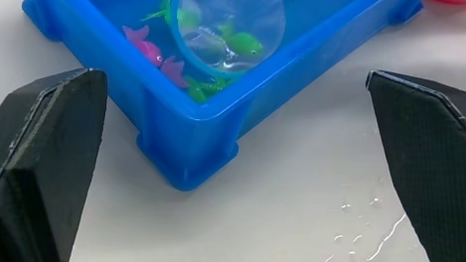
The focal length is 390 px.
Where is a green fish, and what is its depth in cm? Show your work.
Location: (244, 44)
Opposite edges: (220, 27), (257, 54)
Size in pixels = sqrt((257 - 220)^2 + (54 - 27)^2) = 46 px
True size ≈ 3.0 cm
Distance from the camera = focal length * true size / size in pixels = 390 * 3.0 / 46 = 25.4 cm
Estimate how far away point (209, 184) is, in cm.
22.7
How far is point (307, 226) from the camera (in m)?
0.222
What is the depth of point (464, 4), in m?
0.364
